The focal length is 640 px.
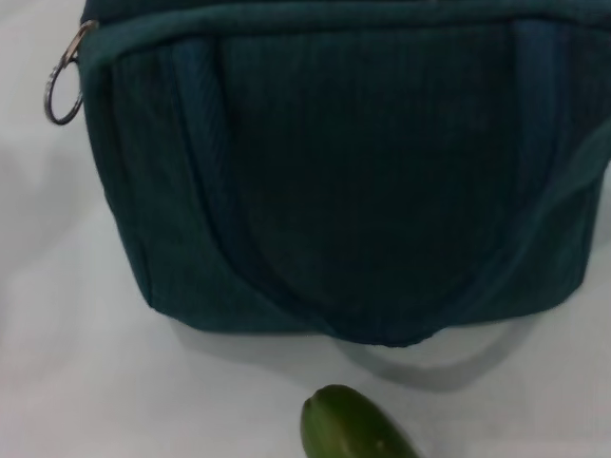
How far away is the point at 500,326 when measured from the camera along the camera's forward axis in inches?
13.37

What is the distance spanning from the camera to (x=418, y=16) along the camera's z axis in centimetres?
21.9

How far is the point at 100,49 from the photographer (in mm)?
233

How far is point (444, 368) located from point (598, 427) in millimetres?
77

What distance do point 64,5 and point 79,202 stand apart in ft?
0.639

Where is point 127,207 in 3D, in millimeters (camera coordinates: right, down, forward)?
(-80, -10, 288)

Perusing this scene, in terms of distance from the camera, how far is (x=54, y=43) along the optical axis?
1.680 ft

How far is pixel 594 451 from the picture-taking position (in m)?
0.302

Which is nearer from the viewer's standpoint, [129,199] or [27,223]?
[129,199]

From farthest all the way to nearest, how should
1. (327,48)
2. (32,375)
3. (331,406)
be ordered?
(32,375), (331,406), (327,48)

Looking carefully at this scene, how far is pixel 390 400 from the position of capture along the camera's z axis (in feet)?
1.102

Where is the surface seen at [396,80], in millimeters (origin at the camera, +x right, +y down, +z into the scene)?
(32, -52, 226)

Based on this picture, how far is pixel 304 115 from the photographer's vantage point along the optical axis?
9.19 inches

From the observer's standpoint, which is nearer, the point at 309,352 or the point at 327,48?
the point at 327,48

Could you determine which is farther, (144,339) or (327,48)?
(144,339)

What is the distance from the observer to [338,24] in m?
0.221

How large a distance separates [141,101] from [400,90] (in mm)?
94

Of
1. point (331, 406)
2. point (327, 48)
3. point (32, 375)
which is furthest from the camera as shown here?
point (32, 375)

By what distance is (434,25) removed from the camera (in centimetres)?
21.9

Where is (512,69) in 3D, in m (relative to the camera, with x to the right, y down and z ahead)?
(0.072, -0.056, 0.224)

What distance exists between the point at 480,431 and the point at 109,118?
228 mm

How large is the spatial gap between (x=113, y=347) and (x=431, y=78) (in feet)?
0.878
